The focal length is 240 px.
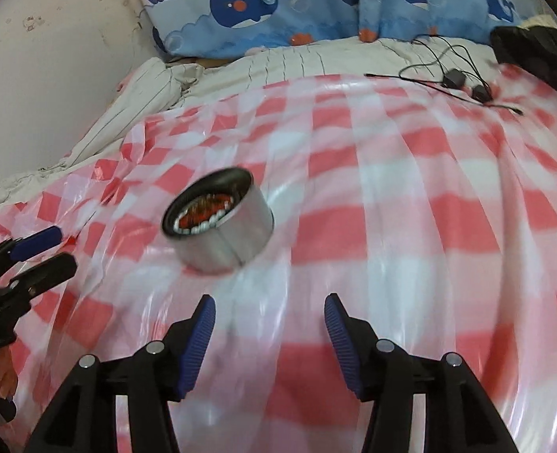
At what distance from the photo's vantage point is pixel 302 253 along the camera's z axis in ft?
0.59

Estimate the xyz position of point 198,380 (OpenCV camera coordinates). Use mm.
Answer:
(-54, 105, 135)

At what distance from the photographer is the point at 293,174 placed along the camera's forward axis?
264mm

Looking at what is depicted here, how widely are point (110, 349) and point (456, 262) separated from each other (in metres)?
0.28

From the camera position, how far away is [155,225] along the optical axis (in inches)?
10.19

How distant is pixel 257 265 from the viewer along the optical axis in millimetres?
189

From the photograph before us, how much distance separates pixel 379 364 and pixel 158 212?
10.91 inches

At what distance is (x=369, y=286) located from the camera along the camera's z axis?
144 millimetres

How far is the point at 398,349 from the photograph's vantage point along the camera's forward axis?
0.07 meters

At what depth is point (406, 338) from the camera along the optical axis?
116 millimetres

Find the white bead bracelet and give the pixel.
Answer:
(200, 227)

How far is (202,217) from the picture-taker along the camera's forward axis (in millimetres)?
223

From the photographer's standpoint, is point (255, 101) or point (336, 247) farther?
point (255, 101)

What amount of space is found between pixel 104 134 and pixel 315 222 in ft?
2.22

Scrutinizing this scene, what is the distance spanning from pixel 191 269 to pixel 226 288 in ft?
0.19

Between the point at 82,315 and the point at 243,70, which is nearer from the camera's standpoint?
the point at 82,315

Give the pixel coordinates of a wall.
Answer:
(32, 74)

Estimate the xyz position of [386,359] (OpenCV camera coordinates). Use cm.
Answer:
(3.7, 4.4, 6.7)

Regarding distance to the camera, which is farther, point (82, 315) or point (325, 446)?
point (82, 315)
